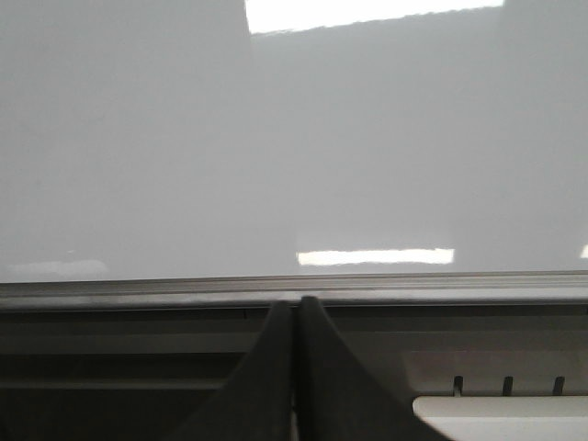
For this image, determine the depth of the pale ledge at (514,418).
(A) 365 mm
(B) 748 mm
A
For this image, determine the depth of the spot at pixel (130,385).
(A) 257 mm
(B) 163 mm
(C) 407 mm
C
For this image, determine the depth of the spot at pixel (480,137).
(A) 302 mm
(B) 542 mm
A
For this image, determine the depth of the spot at pixel (415,300).
(A) 544 mm
(B) 1813 mm
(C) 298 mm
(D) 994 mm
C
For this image, determine the depth of the spot at pixel (26,103).
(A) 183 mm
(B) 362 mm
B
For this image, determine the depth of the spot at pixel (294,404).
(A) 51 mm
(B) 90 mm
B
